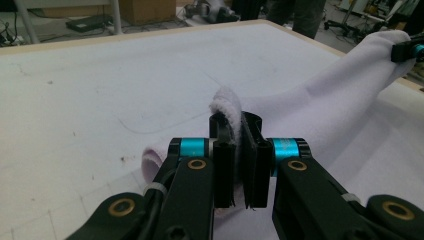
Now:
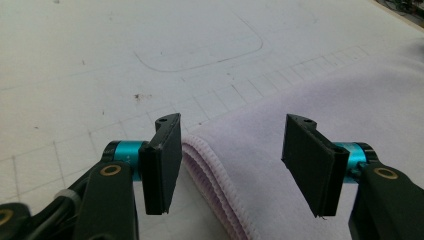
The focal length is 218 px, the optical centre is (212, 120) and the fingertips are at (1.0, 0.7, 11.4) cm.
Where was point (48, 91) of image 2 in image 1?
[43, 164]
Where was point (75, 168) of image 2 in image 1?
[68, 233]
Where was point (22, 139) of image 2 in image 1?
[20, 212]
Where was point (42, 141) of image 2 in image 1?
[38, 211]
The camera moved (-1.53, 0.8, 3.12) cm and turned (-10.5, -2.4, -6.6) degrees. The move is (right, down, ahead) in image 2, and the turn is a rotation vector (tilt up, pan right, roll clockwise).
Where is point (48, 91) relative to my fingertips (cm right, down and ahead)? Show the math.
Same point in image 1: (43, 164)
Lens distortion: small
Without the rotation = (43, 164) rotated by (10.5, 2.4, 6.6) degrees = (57, 105)
Parallax in y = 105 - 91 = 14 px
Pixels from centre = 105 - 120 = -15 px
Depth = (focal length * move down - pixels from centre * move ahead) / parallax = (218 * 0.8 - (-15) * 3.12) / 14 = (174.4 - (-46.8)) / 14 = 221.2 / 14 = 15.8 cm
Right of the camera = (x - centre x) * depth / focal length = (48 - 212) * 15.8 / 218 = -11.9 cm
Down from the camera = (y - centre y) * depth / focal length = (91 - 120) * 15.8 / 218 = -2.1 cm
Offset = (right, down, depth) - fingertips = (-11.9, -2.1, 15.8) - (1.0, 0.7, 11.4) = (-12.9, -2.8, 4.4) cm
Is that point where the fingertips would close? no
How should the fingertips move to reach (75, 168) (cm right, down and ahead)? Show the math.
Same point in image 1: (68, 233)
Lens distortion: small
Without the rotation = (68, 233) rotated by (10.5, 2.4, 6.6) degrees = (81, 169)
Parallax in x = 81 - 75 = 6 px, too small to triangulate
Estimated depth ≈ 12.6 cm
Right of the camera = (x - centre x) * depth / focal length = (75 - 212) * 12.6 / 218 = -7.9 cm
Down from the camera = (y - centre y) * depth / focal length = (168 - 120) * 12.6 / 218 = 2.8 cm
Offset = (right, down, depth) - fingertips = (-7.9, 2.8, 12.6) - (1.0, 0.7, 11.4) = (-8.9, 2.1, 1.2) cm
Is that point where the fingertips would close? no
